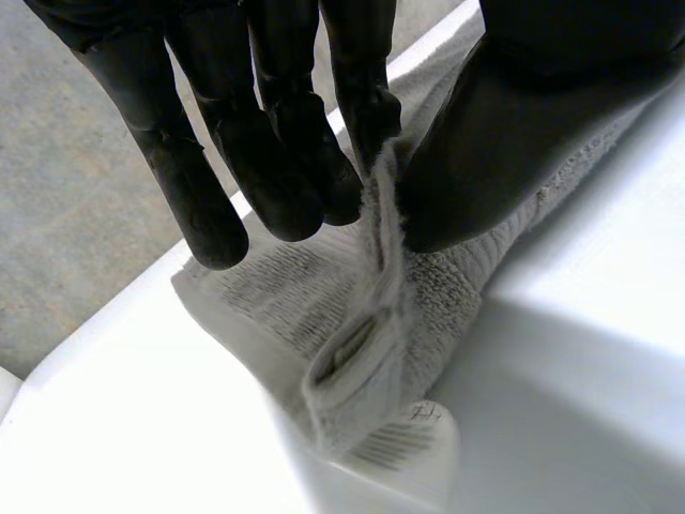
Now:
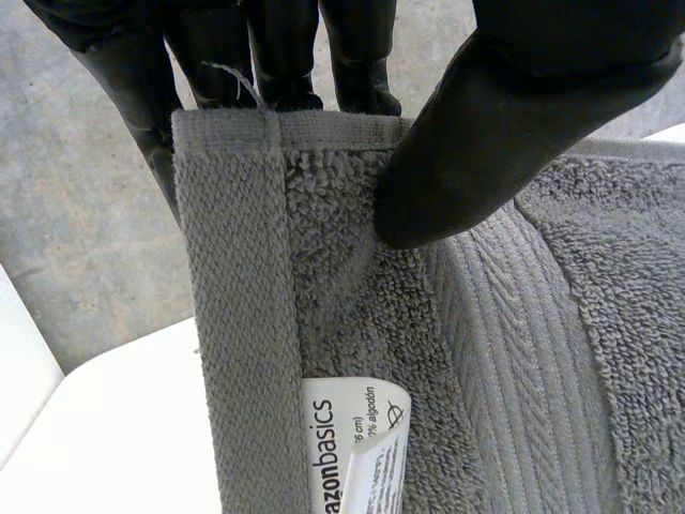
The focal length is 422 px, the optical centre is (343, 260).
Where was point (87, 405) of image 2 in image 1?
[44, 396]
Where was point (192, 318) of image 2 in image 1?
[132, 283]
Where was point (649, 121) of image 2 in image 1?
out of view
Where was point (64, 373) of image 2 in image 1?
[22, 378]
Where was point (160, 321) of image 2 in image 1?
[99, 299]
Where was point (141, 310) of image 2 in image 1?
[74, 294]
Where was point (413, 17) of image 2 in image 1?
out of view
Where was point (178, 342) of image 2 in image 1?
[119, 309]
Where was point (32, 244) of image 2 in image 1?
out of view
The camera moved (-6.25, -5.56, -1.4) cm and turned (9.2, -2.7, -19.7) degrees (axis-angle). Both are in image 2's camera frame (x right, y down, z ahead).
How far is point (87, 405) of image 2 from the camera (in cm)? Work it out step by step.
Same point in image 1: (44, 396)
Lens distortion: small
Corrected for the turn = (44, 396) rotated by (-9.2, 2.7, 19.7) degrees = (20, 358)
Shift in x = 20 - 87 = -67 px
Pixels from centre = 20 - 343 = -323 px
Depth = (focal length * move right - pixels from centre * move ahead) / shift = (422 * (-6.25) - (-323) * (-1.4)) / (-67) = (-2637.5 - 452.2) / (-67) = -3089.7 / (-67) = 46.1 cm
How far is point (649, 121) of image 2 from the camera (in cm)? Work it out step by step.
Same point in image 1: out of view, so can't triangulate
Estimated depth: about 83.1 cm
